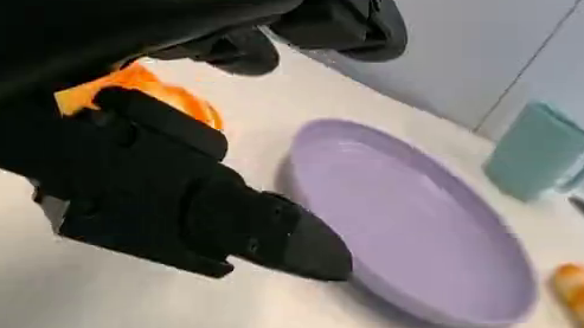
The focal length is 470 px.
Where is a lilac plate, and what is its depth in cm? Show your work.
Position in the image: (434, 250)
Opposite edges: (295, 140), (521, 319)
Size in the image = √((521 − 295)² + (319 − 140)²) = 288 px
Real size ≈ 18.2 cm
Distance = focal length × real size / size in the image = 470 × 18.2 / 288 = 29.7 cm
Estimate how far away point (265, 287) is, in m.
0.237
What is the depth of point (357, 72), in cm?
56.9
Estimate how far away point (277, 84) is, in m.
0.434
